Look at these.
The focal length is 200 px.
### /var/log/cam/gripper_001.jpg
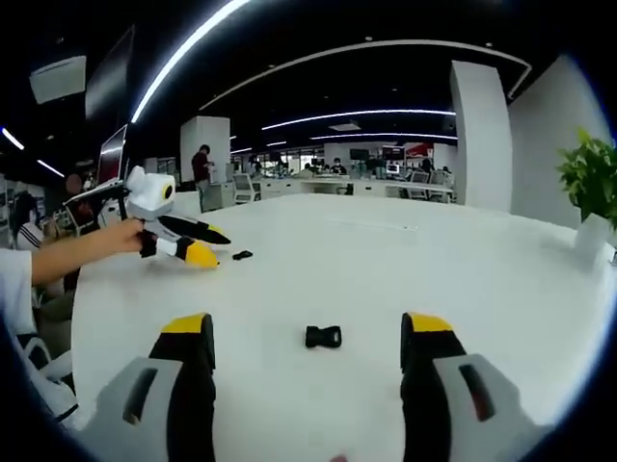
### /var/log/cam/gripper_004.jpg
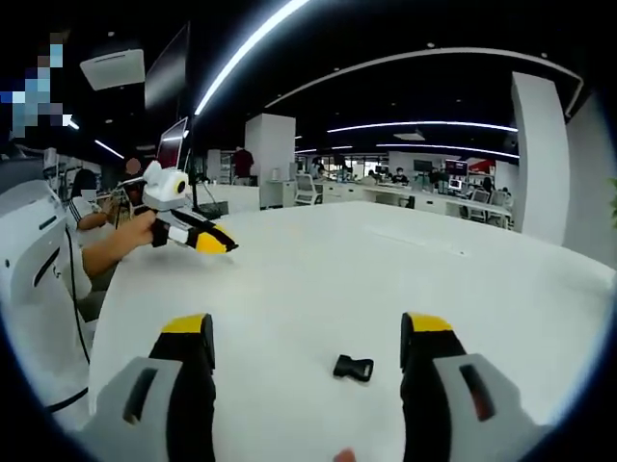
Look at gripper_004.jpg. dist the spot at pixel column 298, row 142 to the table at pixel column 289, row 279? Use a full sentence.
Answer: The segment joining the spot at pixel column 298, row 142 and the table at pixel column 289, row 279 has a length of 6079 mm.
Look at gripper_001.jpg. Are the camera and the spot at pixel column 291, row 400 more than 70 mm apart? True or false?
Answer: True
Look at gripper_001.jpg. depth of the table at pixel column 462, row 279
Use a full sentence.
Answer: The range from the camera to the table at pixel column 462, row 279 is 228 mm.
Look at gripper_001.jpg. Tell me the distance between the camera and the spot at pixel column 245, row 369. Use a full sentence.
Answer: The range from the camera to the spot at pixel column 245, row 369 is 122 mm.
